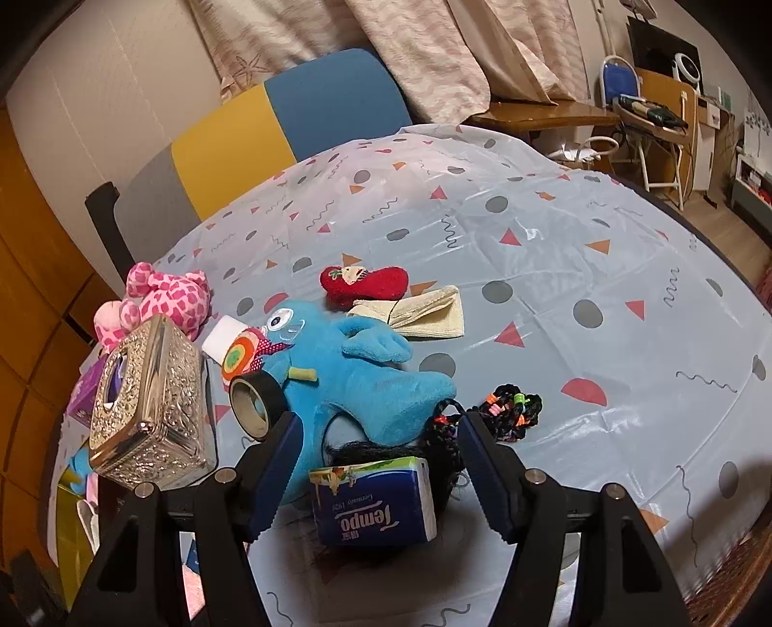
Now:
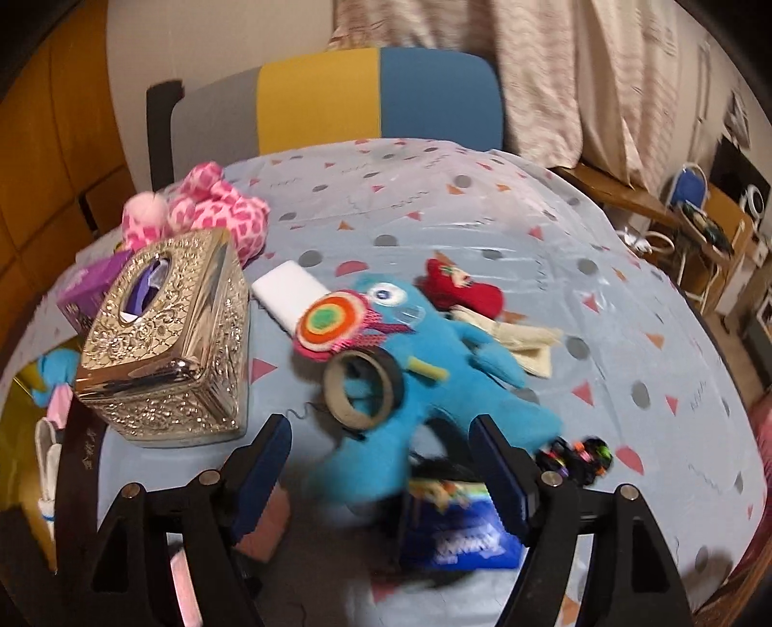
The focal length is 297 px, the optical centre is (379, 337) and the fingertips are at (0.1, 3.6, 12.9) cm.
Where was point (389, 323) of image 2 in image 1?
[273, 345]
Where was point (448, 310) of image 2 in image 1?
[352, 307]
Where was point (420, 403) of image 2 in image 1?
[315, 403]
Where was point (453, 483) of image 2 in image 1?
[343, 467]
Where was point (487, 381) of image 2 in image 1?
[363, 366]
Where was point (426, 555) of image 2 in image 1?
[335, 534]
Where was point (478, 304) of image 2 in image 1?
[375, 292]
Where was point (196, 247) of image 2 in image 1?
[141, 338]
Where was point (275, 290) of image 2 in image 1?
[215, 346]
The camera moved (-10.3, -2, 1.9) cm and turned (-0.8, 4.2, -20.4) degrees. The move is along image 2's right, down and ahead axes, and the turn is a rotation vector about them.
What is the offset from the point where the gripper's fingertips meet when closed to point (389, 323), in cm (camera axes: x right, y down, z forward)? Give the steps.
In image 1: (273, 345)
Lens distortion: small
Without the rotation = (273, 345) rotated by (0.8, -4.2, 20.4) degrees = (253, 299)
Disparity in x = 253 - 389 = -136 px
Pixels from centre = 253 - 379 = -126 px
Depth = (focal length * move right - pixels from centre * move ahead) / disparity = (297 * (-10.3) - (-126) * 1.9) / (-136) = (-3059.1 - (-239.4)) / (-136) = -2819.7 / (-136) = 20.7 cm
Right of the camera = (x - centre x) * depth / focal length = (389 - 379) * 20.7 / 297 = 0.7 cm
Down from the camera = (y - centre y) * depth / focal length = (323 - 337) * 20.7 / 297 = -1.0 cm
From the fingertips = (right, down, depth) - fingertips = (0.7, -1.0, 20.7) - (0.1, 3.6, 12.9) = (0.6, -4.6, 7.8) cm
Between the fingers? no
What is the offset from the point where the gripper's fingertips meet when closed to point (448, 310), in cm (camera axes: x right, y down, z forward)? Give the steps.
In image 1: (352, 307)
Lens distortion: small
Without the rotation = (352, 307) rotated by (0.8, -4.2, 20.4) degrees = (343, 291)
Disparity in x = 343 - 448 = -105 px
Pixels from centre = 343 - 379 = -36 px
Depth = (focal length * move right - pixels from centre * move ahead) / disparity = (297 * (-10.3) - (-36) * 1.9) / (-105) = (-3059.1 - (-68.4)) / (-105) = -2990.7 / (-105) = 28.5 cm
Right of the camera ≈ 6.8 cm
Down from the camera ≈ -2.6 cm
From the fingertips = (right, down, depth) - fingertips = (6.8, -2.6, 28.5) - (0.1, 3.6, 12.9) = (6.7, -6.2, 15.6) cm
Between the fingers? no
